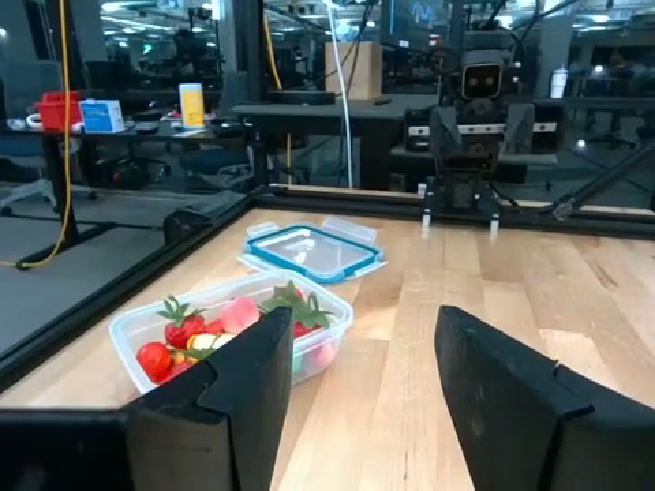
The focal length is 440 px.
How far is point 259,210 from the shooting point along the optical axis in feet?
2.554

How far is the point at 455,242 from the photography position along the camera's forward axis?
65.6cm

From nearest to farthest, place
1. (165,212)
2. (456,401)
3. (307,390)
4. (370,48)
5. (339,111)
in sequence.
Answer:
(456,401) → (307,390) → (339,111) → (370,48) → (165,212)

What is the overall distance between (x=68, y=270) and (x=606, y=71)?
3.655 meters

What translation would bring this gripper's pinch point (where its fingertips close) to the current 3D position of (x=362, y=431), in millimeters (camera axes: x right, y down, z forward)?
(14, 111, 200)

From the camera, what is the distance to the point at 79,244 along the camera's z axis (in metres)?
2.737

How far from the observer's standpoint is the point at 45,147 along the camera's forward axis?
253.8 cm

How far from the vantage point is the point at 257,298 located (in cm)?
41.2

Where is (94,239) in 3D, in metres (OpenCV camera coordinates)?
(-1.489, -0.039, 2.814)

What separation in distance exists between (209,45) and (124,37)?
703mm

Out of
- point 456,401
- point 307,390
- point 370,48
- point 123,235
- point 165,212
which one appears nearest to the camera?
point 456,401

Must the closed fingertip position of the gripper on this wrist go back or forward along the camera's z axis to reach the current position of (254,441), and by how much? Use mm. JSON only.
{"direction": "back", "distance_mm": 41}

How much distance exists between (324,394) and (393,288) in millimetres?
198

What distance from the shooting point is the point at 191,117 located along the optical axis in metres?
2.188

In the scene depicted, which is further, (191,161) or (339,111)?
(191,161)

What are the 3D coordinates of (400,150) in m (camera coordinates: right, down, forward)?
(0.170, -0.222, 1.036)

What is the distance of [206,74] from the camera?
11.487ft

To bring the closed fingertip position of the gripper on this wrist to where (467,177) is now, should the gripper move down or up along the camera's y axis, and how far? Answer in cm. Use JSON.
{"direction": "up", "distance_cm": 12.7}

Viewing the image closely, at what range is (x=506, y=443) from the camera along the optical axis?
72 mm

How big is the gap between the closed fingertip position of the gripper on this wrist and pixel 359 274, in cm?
43.3

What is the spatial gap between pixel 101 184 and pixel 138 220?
99.5cm

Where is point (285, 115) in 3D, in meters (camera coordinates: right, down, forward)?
(-0.104, -0.324, 1.102)

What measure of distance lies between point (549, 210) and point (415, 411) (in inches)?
20.03

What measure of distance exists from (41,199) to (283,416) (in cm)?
425.0

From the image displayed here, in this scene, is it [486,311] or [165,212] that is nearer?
[486,311]

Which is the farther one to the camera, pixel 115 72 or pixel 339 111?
pixel 115 72

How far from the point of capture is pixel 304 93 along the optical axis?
3.774 feet
